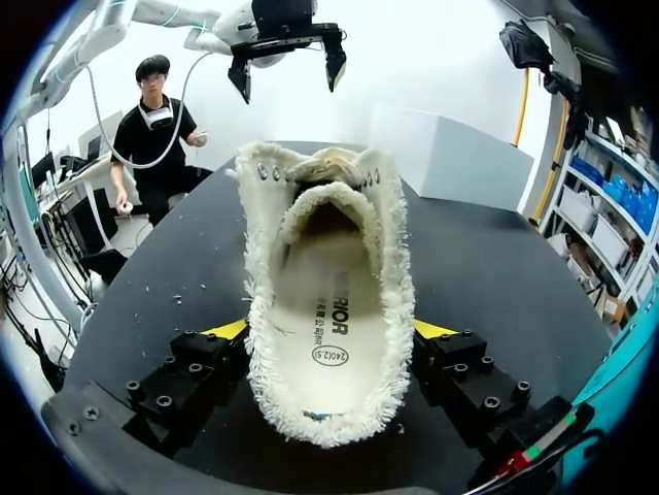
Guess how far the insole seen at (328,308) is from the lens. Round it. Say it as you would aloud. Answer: Eleven centimetres
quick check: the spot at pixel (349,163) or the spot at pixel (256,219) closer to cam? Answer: The spot at pixel (256,219)
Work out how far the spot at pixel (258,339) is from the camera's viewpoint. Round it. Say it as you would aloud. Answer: Eight centimetres
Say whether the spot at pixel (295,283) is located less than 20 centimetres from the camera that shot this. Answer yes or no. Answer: Yes
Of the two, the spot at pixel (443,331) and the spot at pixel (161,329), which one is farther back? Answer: The spot at pixel (161,329)
